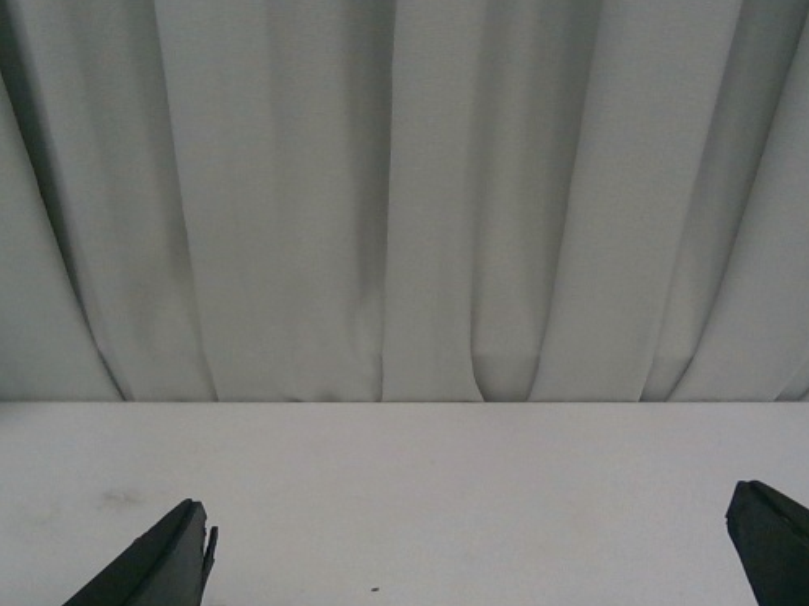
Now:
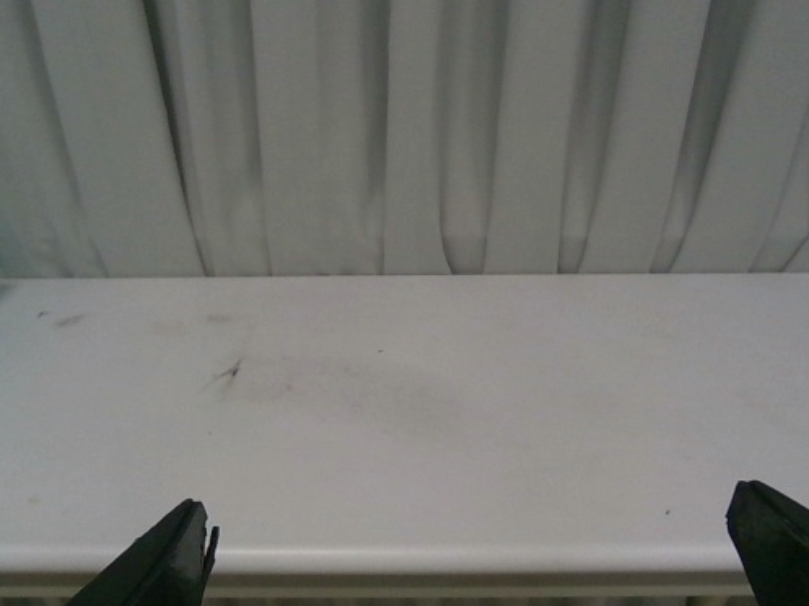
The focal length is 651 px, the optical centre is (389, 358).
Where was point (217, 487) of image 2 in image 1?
[217, 489]
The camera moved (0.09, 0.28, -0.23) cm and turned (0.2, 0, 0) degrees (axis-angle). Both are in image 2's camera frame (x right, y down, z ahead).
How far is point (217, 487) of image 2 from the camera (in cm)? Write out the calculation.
Same point in image 1: (217, 489)
Lens distortion: small
With the camera's turn undone = (217, 489) rotated by (-0.2, 0, 0) degrees = (217, 491)
Parallax in y = 491 − 487 = 4 px, too small to triangulate
Depth ≈ 48.1 cm
